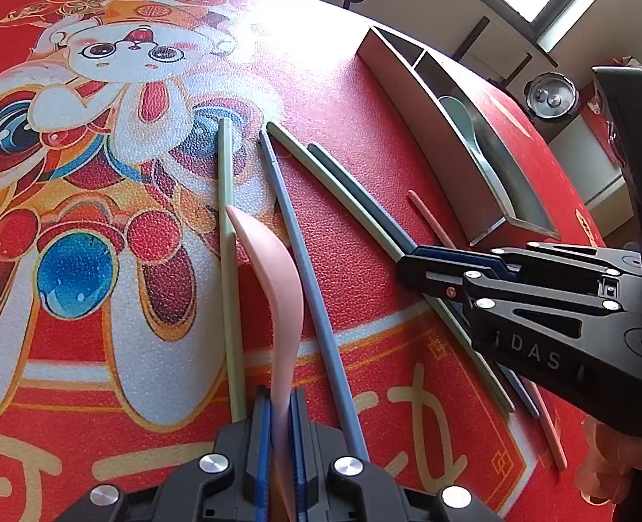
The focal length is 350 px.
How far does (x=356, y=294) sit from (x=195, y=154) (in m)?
0.110

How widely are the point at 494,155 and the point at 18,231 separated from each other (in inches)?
14.34

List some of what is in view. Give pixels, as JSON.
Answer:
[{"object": "silver pressure-cooker lid", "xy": [552, 96]}]

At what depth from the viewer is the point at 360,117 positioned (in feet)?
0.879

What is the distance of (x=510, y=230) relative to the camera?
8.76 inches

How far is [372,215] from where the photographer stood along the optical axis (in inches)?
7.98

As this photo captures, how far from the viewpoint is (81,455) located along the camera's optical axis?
0.084 m

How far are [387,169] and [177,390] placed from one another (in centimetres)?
19.6

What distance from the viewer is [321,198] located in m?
0.195

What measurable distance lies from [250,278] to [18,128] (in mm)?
162

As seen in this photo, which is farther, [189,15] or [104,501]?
[189,15]

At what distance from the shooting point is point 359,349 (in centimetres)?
15.5

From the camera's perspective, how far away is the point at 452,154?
249 mm

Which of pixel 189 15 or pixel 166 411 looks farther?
pixel 189 15

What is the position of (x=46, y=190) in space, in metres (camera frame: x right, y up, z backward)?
(-0.124, 0.038, -0.126)

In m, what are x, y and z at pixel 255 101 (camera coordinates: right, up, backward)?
(-0.041, 0.110, -0.221)

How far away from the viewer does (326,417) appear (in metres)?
0.132

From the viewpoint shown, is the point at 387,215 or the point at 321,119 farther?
the point at 321,119
